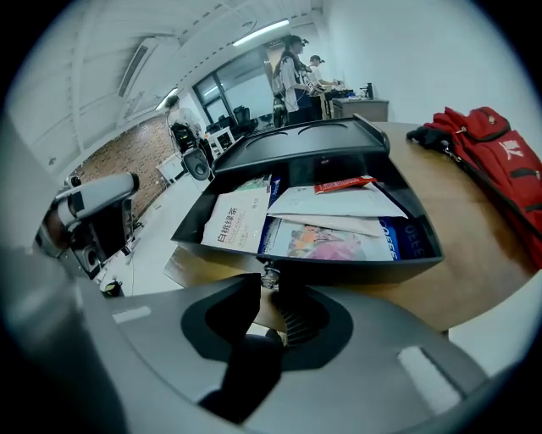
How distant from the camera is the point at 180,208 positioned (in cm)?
212.6

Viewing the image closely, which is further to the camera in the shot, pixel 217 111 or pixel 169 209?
pixel 217 111

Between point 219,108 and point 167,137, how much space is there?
2.201 m

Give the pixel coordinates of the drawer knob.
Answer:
[269, 275]

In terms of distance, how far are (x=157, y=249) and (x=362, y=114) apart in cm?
306.7

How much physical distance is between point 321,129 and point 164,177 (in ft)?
17.450

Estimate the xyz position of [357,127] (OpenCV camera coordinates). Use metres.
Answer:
(0.135, -0.134, 0.156)

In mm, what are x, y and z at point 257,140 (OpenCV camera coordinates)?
(-30, -150, 242)

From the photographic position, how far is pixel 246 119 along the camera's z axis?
2.844 meters

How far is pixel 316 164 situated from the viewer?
14.8 centimetres

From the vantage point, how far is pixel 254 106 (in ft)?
10.585

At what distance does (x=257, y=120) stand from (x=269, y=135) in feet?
14.761

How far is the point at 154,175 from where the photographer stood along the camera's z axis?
336.0 centimetres

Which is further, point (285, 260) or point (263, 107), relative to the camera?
point (263, 107)

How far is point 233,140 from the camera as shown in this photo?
2.470 meters

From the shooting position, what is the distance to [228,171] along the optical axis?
186 mm

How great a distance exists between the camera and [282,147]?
0.173 m

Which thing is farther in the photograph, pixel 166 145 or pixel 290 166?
pixel 166 145
